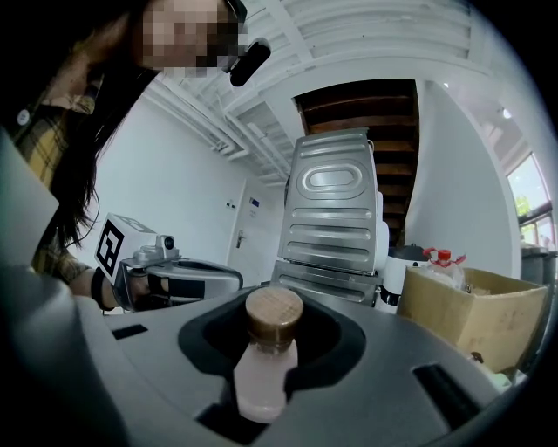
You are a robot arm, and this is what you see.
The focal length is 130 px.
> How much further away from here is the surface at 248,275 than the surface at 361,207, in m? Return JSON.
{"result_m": 1.97}
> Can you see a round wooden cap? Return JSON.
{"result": true}
